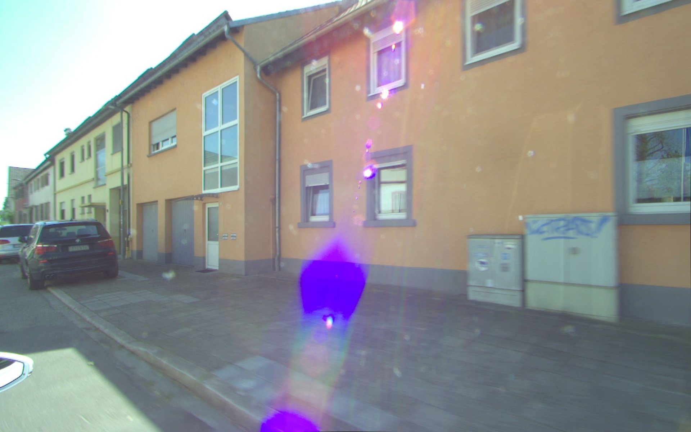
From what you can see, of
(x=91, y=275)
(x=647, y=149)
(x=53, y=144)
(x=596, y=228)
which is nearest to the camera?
(x=596, y=228)

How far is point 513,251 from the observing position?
567 cm

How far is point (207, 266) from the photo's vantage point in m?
11.2

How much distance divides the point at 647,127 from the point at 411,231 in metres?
4.07

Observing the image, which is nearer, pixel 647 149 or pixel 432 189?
pixel 432 189

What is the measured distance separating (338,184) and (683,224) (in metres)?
6.36

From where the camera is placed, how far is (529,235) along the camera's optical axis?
5.53 m

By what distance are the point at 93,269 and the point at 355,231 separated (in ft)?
22.1

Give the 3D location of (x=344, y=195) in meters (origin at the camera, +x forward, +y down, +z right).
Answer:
(8.75, -0.65, -0.03)

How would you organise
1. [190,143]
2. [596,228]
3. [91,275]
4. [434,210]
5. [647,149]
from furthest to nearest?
[190,143]
[91,275]
[647,149]
[434,210]
[596,228]

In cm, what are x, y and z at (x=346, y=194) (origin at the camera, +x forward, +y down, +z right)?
(869, -67, 2)

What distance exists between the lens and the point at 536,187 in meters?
5.89

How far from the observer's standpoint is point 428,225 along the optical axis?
7202mm

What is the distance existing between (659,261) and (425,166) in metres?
3.93

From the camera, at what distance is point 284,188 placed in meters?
10.3

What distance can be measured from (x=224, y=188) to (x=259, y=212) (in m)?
1.43

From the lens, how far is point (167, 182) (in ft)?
43.3

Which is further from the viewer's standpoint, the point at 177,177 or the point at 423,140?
the point at 177,177

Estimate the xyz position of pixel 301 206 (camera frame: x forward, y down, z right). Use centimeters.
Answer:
(981, -42, -123)

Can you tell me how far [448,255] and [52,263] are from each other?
9.16 metres

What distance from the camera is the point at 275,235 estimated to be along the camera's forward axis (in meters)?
10.4

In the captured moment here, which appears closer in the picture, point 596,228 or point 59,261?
point 596,228

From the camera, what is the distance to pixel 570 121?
18.2 ft
